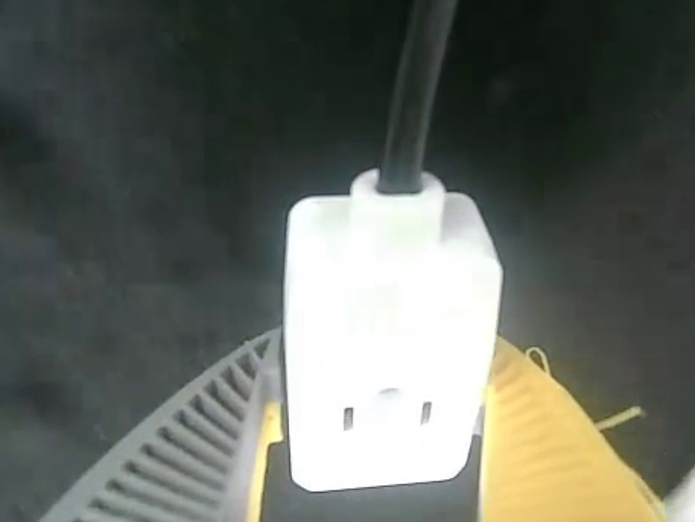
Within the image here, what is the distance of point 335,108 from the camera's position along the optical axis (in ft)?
0.341

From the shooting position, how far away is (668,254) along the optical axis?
0.474 ft

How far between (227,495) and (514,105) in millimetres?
72

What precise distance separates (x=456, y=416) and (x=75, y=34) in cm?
7.8

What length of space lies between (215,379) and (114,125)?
0.132ft

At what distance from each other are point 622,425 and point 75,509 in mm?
161

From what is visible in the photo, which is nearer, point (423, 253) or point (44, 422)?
point (423, 253)

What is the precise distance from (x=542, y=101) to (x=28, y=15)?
0.244 ft

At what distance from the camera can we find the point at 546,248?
13.5 cm

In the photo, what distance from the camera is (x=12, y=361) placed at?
123mm

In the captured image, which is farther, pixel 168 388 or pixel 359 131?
pixel 168 388

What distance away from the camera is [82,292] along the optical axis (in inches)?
4.52

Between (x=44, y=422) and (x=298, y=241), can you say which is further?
(x=44, y=422)

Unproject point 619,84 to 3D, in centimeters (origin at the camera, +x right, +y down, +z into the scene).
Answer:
(4.4, -2.9, 11.0)

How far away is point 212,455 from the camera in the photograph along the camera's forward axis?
0.309 feet

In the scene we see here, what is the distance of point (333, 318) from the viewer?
0.104 m

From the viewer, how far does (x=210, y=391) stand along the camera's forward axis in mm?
108

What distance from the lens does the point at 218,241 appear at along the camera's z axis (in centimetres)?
11.5

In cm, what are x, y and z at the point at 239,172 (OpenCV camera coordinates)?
(-1.7, -1.4, 10.8)

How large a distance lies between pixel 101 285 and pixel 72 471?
5.5cm

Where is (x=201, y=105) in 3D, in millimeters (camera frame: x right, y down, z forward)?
(-21, -22, 99)
